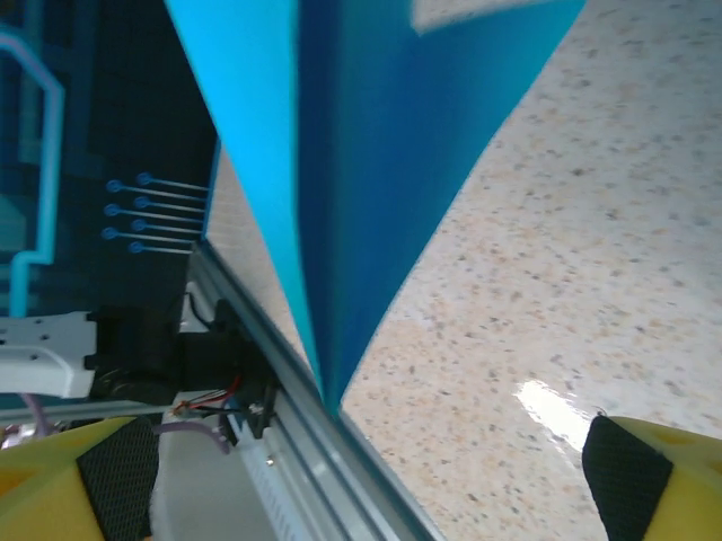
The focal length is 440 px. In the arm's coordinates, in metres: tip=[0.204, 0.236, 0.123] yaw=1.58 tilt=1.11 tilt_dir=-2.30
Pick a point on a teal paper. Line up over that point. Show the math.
Teal paper: at (301, 68)
Spot straight below the gripper: (637, 402)
Offset right in the image ~ 0.025 m, after correcting for the viewing angle (in raw pixels, the point is left of the landing spot)
Offset up in the image ~ 0.061 m
Image right, in the arm's axes = (cos(yaw), sin(yaw)) = (cos(1.58), sin(1.58)) = (-0.009, 1.000)
Image up, in the arm's axes = (-sin(yaw), cos(yaw)) = (-1.000, -0.009)
Move = offset right * image right + offset up * image up = 0.025 * (-0.009, 1.000) + 0.061 * (-1.000, -0.009) = (-0.061, 0.024) m
Target = tip + move = (0.204, 0.236) + (-0.061, 0.024) = (0.143, 0.260) m
Distance to move = sqrt((-0.061)**2 + 0.024**2) = 0.066 m
Already lined up (within 0.02 m)? 0.066 >= 0.02, so no
